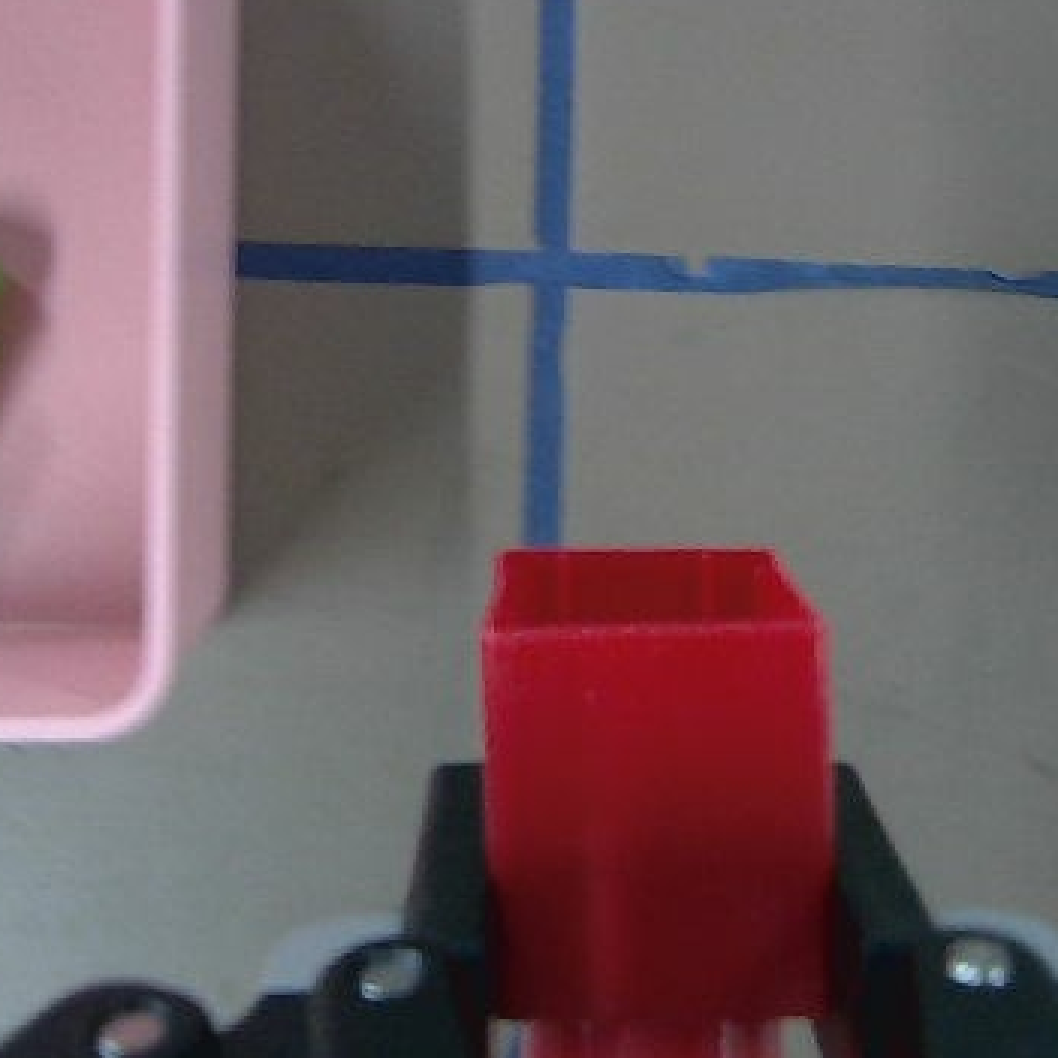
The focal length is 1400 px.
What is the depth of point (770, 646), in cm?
12.3
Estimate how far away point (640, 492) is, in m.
0.360
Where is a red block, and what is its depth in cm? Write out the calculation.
Pixel: (658, 676)
Endpoints: (485, 795), (829, 790)
Span in pixels = √((829 − 485)² + (795 − 790)²) = 344 px
Real span ≈ 3.0 cm
Depth = focal length × real span / span in pixels = 1400 × 3.0 / 344 = 12.2 cm
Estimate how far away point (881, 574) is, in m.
0.360
